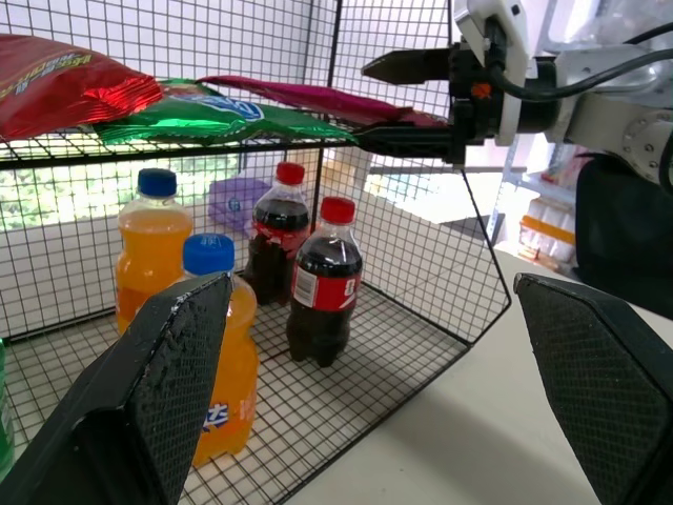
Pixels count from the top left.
Question: How far into the scene is the surface at (342, 467), counting from the camera?
Answer: 28.9 cm

Question: Camera distance of the surface at (427, 320)?
Answer: 47.3 cm

Question: Estimate the real-world distance between the surface at (494, 118) and the surface at (237, 118).
Answer: 17.5 cm

Question: For the surface at (361, 140) and the surface at (178, 122), whose distance to the camera is larger?
Answer: The surface at (361, 140)

Question: Is the surface at (450, 349) nearer the camera than the surface at (494, 118), or is it the reverse?
Answer: The surface at (494, 118)

Question: distance from camera to the surface at (237, 118)?
Answer: 21.1 cm

